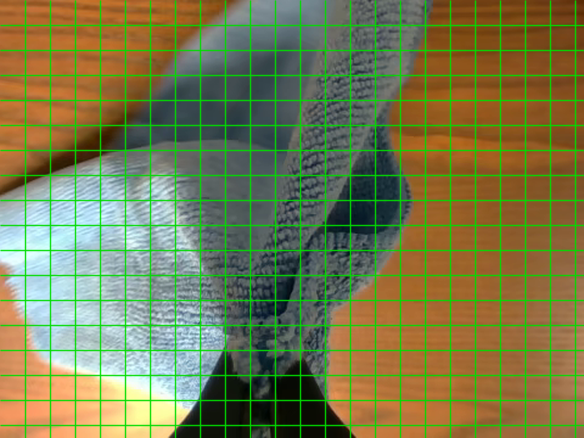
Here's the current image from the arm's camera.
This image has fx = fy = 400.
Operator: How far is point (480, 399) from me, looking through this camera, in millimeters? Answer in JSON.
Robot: {"result_mm": 298}
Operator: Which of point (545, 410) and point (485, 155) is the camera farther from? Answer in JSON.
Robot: {"result": "point (545, 410)"}
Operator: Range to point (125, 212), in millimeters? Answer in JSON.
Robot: {"result_mm": 222}
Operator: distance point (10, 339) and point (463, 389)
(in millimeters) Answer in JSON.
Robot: {"result_mm": 327}
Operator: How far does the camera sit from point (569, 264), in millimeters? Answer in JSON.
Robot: {"result_mm": 268}
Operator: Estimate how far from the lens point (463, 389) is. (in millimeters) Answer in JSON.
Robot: {"result_mm": 294}
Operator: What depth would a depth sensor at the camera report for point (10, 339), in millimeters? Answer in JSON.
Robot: {"result_mm": 262}
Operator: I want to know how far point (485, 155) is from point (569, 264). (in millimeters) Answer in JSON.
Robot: {"result_mm": 96}
